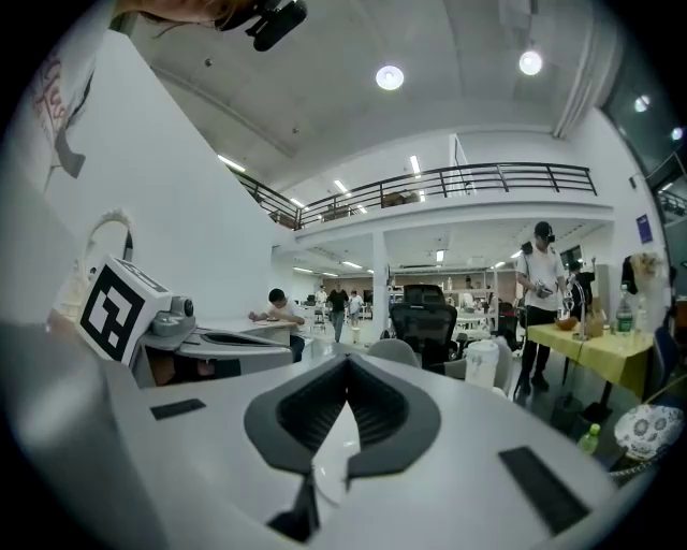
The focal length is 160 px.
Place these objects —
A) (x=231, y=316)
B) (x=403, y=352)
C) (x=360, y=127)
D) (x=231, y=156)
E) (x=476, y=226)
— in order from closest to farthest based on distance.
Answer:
1. (x=403, y=352)
2. (x=231, y=316)
3. (x=476, y=226)
4. (x=360, y=127)
5. (x=231, y=156)

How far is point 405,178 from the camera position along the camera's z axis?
3176 mm

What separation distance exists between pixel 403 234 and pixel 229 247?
303.4 centimetres

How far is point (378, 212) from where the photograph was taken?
3126 millimetres

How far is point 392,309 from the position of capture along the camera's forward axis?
4.133ft

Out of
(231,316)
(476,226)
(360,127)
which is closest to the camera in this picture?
(231,316)

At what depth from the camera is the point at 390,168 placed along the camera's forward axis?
5003 millimetres

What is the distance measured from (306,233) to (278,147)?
3079mm

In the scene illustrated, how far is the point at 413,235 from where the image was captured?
3.23 meters

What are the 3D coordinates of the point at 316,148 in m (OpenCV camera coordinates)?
(-0.908, -3.776, 4.061)

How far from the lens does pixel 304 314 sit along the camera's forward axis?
72.88 inches

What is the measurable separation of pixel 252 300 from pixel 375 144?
15.028 feet

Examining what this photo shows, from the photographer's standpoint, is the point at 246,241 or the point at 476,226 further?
the point at 476,226

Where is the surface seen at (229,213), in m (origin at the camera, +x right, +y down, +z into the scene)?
(-1.300, -0.691, 1.500)

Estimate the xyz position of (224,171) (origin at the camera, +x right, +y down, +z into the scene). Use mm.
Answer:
(-1408, -1207, 1420)

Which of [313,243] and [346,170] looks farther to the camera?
[346,170]

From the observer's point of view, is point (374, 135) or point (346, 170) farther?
point (346, 170)

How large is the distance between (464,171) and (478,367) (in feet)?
13.22

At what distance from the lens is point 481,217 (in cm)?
226.3

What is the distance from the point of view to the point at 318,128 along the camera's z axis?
11.497 ft

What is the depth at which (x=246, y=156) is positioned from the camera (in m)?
4.40

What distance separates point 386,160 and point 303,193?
147.93 inches

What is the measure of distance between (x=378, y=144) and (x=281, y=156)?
3.27m
